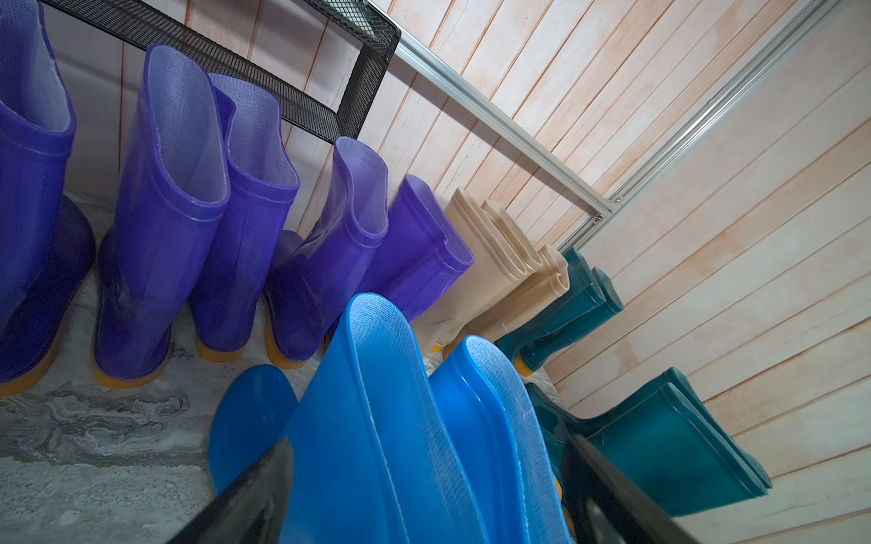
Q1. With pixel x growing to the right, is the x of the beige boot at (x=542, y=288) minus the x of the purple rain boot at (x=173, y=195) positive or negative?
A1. positive

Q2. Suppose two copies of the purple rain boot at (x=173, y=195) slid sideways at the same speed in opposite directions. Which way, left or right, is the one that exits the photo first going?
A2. left

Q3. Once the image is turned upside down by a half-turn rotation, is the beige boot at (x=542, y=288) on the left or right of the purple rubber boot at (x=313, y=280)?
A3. left

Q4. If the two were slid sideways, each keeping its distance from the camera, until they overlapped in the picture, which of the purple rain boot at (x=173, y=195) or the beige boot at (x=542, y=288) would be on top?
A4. the purple rain boot

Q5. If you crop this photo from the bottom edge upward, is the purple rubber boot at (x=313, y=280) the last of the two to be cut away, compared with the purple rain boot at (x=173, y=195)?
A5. no

